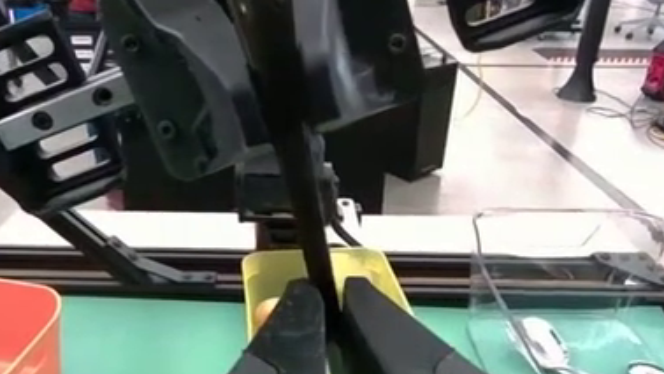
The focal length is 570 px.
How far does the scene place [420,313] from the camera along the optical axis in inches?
21.58

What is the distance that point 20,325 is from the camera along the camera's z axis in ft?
1.379

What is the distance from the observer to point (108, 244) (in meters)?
0.519

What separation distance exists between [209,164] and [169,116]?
0.67 inches

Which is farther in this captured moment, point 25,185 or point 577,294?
point 577,294

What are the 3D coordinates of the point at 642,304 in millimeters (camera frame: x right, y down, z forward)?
(293, 113, 570)

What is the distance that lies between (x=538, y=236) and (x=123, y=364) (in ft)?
1.498

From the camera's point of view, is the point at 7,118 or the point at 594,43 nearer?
the point at 7,118

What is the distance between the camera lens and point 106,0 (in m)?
0.144

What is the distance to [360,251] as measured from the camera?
0.528 m

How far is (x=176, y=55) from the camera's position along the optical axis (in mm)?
147

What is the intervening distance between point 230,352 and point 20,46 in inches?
14.41

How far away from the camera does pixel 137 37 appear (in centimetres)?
14.7

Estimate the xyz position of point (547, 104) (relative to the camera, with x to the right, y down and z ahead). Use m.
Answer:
(1.443, -0.554, 4.094)

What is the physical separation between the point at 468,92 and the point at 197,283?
12.828ft

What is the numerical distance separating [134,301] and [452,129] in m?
3.202

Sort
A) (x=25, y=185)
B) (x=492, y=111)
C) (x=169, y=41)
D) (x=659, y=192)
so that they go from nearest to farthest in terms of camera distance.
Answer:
(x=169, y=41), (x=25, y=185), (x=659, y=192), (x=492, y=111)

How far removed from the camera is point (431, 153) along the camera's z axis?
2.859m

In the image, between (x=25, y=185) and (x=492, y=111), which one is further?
(x=492, y=111)

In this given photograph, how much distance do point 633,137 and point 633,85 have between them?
1.070 meters

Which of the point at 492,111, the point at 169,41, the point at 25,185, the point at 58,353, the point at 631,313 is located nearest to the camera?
the point at 169,41

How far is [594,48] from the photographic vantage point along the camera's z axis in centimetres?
403.4

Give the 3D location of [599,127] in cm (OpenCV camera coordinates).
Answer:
(162.8, -36.0, 372.2)
